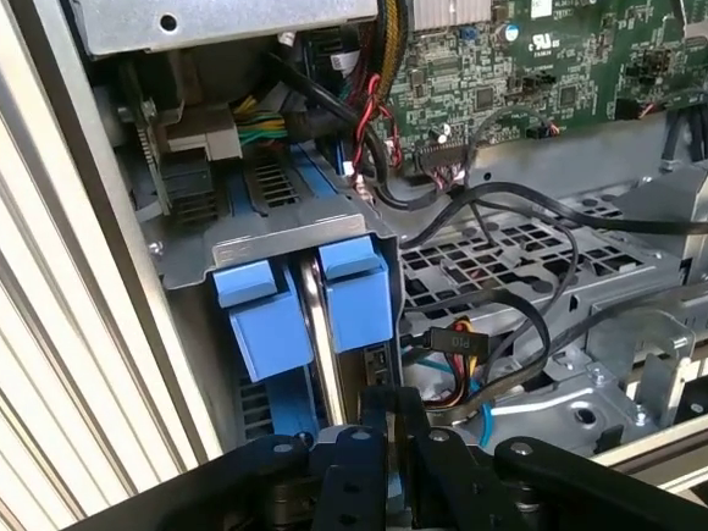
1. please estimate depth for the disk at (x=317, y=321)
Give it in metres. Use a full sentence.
The disk at (x=317, y=321) sits 0.162 m from the camera.
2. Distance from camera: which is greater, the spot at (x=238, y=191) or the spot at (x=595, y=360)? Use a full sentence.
Given the spot at (x=238, y=191) and the spot at (x=595, y=360), the farther one from the lens is the spot at (x=595, y=360).
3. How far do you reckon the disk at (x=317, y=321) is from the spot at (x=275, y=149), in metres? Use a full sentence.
Measured point to point, the disk at (x=317, y=321) and the spot at (x=275, y=149) are 0.107 m apart.
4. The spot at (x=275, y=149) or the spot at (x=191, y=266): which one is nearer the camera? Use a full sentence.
Of the spot at (x=275, y=149) and the spot at (x=191, y=266), nearest the camera position is the spot at (x=191, y=266).
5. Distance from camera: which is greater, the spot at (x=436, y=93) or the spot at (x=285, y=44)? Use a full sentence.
When the spot at (x=436, y=93) and the spot at (x=285, y=44) are compared by camera distance, the farther is the spot at (x=436, y=93).
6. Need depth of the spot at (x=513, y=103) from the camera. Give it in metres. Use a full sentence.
The distance from the camera to the spot at (x=513, y=103) is 0.292 m.
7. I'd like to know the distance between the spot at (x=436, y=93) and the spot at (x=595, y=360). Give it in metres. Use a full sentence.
The vector from the spot at (x=436, y=93) to the spot at (x=595, y=360) has a length of 0.178 m.
